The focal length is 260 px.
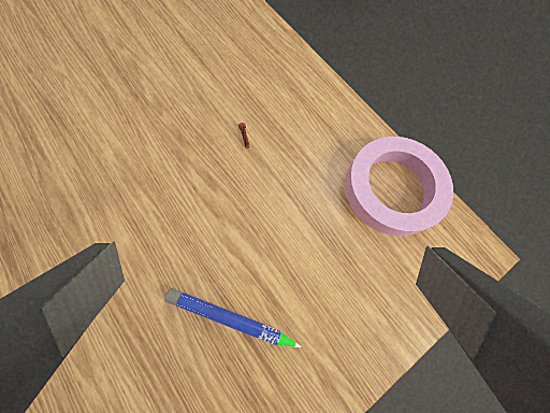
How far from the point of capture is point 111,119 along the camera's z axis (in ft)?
1.09

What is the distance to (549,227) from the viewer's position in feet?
3.33

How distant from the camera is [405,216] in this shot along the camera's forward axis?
0.924 feet

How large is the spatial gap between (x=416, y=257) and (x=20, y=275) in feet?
1.38

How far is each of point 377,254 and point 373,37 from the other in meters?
1.40

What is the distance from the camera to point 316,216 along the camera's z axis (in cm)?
30.3

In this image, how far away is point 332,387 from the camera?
0.819ft

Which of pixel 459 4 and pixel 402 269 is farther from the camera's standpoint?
pixel 459 4

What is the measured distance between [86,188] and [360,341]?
0.34 m

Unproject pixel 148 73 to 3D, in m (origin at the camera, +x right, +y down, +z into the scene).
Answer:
(-0.172, -0.181, 0.359)

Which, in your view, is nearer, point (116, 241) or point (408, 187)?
point (116, 241)

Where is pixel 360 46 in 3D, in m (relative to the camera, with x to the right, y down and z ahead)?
(0.415, -0.775, 1.276)

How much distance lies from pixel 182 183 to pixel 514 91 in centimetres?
160.9

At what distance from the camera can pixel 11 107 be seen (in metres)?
0.33

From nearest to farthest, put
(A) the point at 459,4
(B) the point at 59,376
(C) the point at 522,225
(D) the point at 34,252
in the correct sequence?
(B) the point at 59,376
(D) the point at 34,252
(C) the point at 522,225
(A) the point at 459,4

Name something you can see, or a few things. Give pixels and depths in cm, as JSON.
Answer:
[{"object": "marker", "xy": [228, 318], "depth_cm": 25.2}, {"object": "bolt", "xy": [244, 134], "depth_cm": 32.5}]

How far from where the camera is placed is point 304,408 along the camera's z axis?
243 mm

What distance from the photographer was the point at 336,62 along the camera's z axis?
123.8cm
